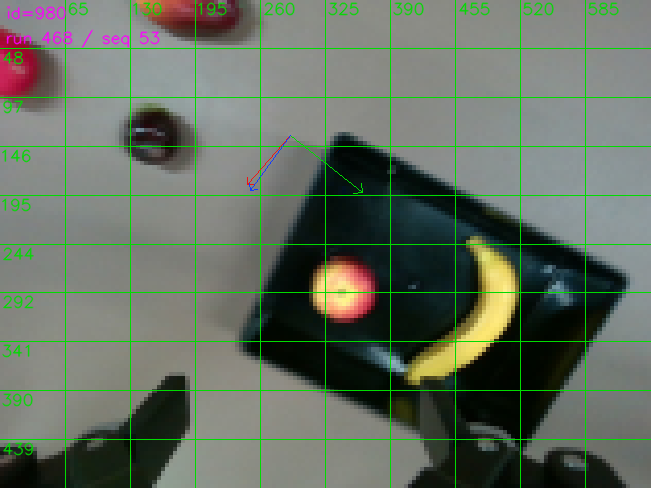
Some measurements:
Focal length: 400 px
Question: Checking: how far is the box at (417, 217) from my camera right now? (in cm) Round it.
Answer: 47 centimeters

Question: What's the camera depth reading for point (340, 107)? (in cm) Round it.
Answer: 46 centimeters

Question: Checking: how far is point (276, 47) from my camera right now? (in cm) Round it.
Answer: 45 centimeters

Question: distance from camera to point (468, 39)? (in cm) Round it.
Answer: 44 centimeters

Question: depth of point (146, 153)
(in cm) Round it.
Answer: 43 centimeters

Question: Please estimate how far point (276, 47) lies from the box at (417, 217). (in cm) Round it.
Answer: 26 centimeters

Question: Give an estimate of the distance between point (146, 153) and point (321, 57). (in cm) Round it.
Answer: 22 centimeters

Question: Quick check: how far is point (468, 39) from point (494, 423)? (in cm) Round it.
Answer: 45 centimeters

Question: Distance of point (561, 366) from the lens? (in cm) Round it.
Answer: 41 centimeters

